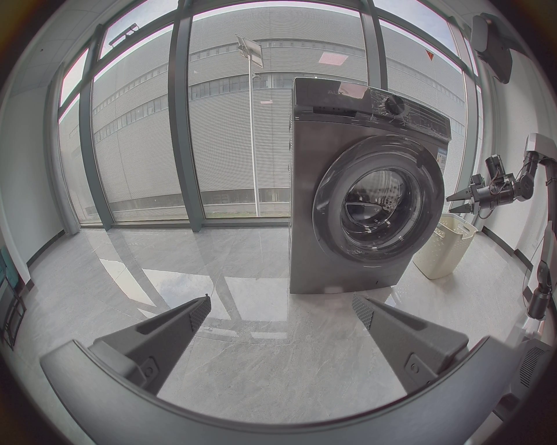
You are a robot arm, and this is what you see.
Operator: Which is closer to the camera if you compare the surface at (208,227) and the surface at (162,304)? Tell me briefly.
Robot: Should be the surface at (162,304).
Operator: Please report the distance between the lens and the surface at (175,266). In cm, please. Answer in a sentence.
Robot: The surface at (175,266) sits about 84.4 cm away.
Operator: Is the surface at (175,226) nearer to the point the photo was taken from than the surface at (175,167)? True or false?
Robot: false
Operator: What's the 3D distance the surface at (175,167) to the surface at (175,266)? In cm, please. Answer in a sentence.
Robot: I'd say 80.6 cm.
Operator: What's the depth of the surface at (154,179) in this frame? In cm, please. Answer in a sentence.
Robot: It's roughly 111.5 cm from the lens.
